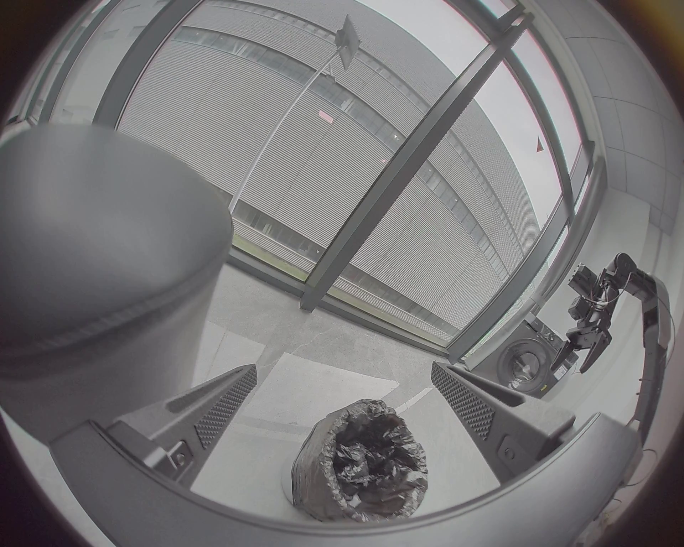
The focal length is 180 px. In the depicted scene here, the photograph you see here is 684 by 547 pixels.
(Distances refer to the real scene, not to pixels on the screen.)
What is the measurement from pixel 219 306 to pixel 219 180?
1.876 feet

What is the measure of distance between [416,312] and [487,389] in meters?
1.30

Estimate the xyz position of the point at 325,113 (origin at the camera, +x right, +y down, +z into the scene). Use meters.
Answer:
(-0.064, -0.650, 0.588)

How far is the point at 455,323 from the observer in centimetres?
140.0

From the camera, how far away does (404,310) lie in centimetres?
120.3

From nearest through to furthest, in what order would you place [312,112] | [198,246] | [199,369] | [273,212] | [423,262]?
1. [198,246]
2. [199,369]
3. [312,112]
4. [273,212]
5. [423,262]

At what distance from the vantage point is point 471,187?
2.587 ft

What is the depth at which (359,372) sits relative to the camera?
2.225 ft

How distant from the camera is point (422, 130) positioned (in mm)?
592

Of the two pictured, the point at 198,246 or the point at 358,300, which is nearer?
the point at 198,246

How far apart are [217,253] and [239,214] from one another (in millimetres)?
847

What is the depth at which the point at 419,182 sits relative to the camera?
769 mm

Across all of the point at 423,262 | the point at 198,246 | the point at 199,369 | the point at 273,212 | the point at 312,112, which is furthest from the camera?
the point at 423,262

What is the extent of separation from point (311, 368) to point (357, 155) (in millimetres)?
854

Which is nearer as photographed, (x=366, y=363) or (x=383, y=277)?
(x=366, y=363)

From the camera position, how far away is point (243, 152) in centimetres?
63.2

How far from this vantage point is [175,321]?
0.07 meters

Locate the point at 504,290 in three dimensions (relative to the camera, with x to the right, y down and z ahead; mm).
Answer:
(1342, 131, 1193)

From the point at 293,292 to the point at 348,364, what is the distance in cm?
39.1

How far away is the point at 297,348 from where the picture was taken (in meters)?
0.61

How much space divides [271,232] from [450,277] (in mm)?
1119

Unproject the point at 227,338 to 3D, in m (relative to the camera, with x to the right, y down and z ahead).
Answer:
(-0.337, 0.191, 0.473)

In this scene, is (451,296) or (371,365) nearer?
(371,365)
